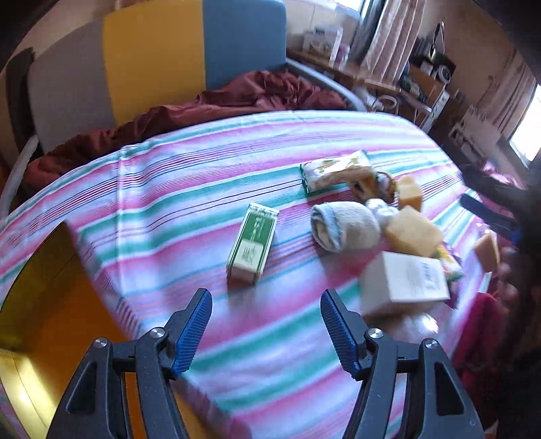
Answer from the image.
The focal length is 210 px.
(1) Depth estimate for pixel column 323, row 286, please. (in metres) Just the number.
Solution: 0.204
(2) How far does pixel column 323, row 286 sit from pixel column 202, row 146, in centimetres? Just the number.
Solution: 25.8
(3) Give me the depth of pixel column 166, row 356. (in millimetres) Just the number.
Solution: 64
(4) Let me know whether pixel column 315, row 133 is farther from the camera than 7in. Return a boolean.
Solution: True
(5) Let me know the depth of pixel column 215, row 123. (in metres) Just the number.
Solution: 0.322
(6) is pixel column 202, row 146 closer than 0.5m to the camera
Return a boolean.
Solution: True
